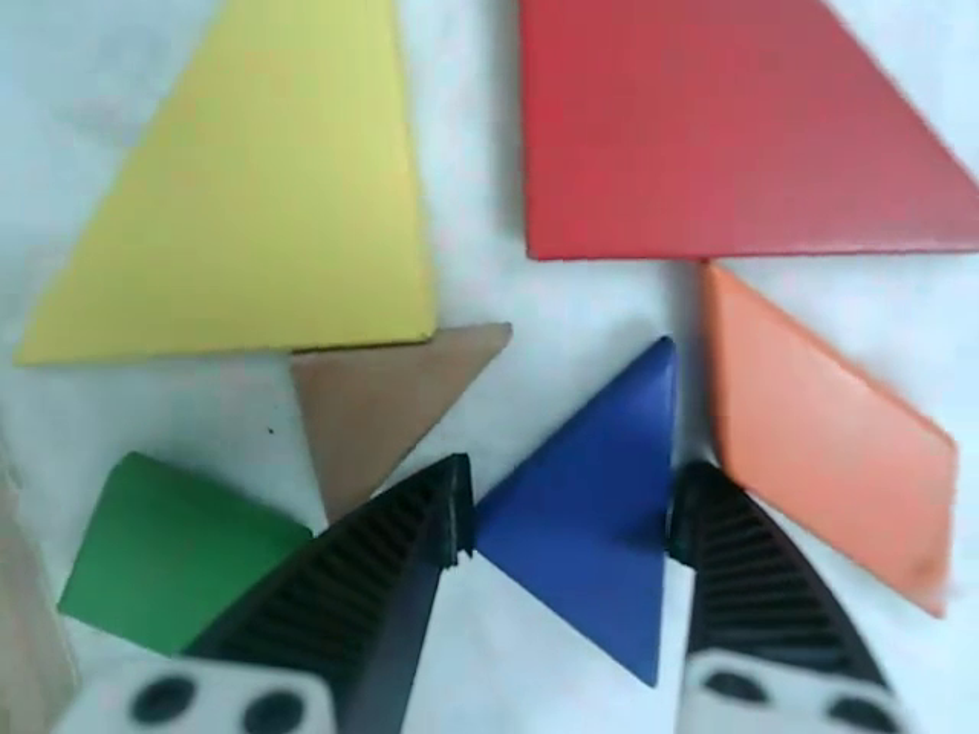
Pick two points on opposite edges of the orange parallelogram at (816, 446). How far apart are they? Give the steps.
Actual size ~ 2.5 cm
Edge pixels: (772, 507), (869, 375)
Size in pixels = sqrt((869 - 772)**2 + (507 - 375)**2) = 164 px
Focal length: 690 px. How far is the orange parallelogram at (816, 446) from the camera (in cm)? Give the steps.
Distance = focal length * actual size / size in pixels = 690 * 2.5 / 164 = 10.5 cm
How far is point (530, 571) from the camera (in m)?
0.13
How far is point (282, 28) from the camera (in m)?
0.09
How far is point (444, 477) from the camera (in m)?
0.12
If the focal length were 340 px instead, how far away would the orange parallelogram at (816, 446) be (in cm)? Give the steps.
Distance = focal length * actual size / size in pixels = 340 * 2.5 / 164 = 5.2 cm
